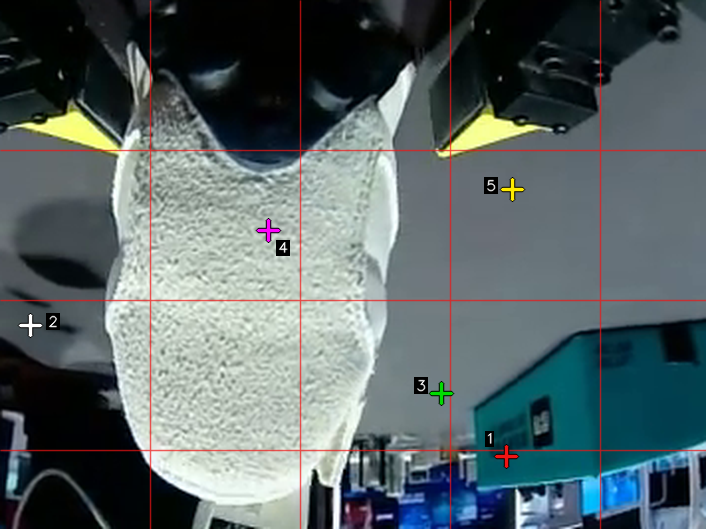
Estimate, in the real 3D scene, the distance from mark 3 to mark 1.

Best guess: 5.3 inches.

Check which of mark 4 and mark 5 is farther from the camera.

Looks like mark 5.

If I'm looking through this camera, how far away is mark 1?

Mark 1 sits about 20.2 inches away.

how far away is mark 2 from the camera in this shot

I'd estimate 12.0 inches.

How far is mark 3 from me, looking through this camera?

It's roughly 22.2 inches from the lens.

